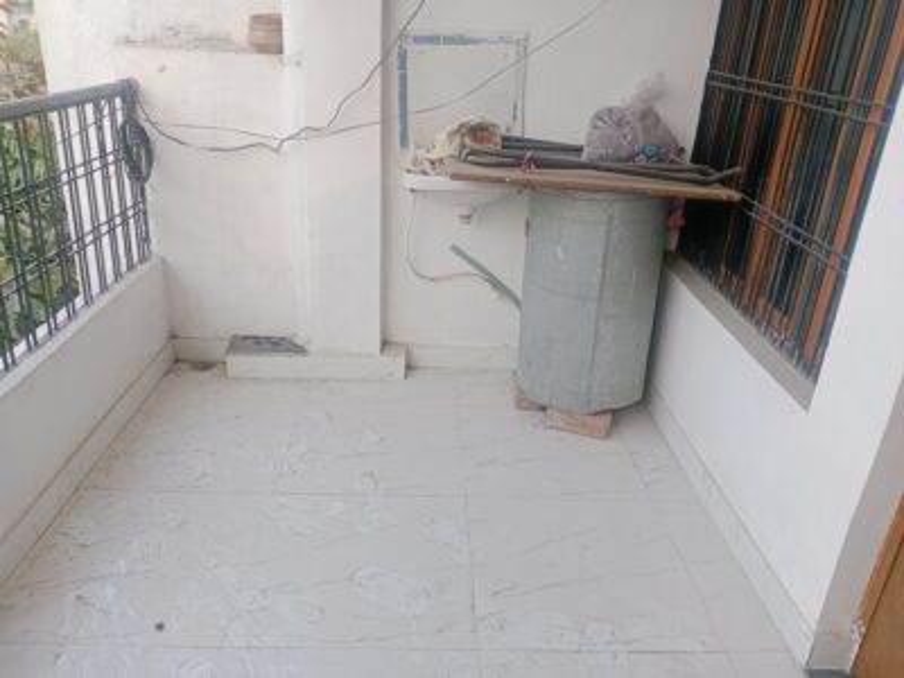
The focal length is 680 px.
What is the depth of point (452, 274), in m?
2.638
